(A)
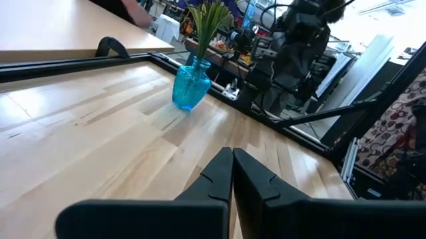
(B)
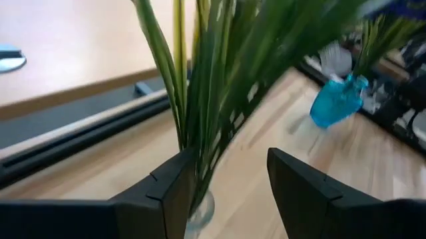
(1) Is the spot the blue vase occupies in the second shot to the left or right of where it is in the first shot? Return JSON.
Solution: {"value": "right"}
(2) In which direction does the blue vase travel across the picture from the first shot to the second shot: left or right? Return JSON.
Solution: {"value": "right"}
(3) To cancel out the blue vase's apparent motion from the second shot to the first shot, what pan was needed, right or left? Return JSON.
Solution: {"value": "left"}
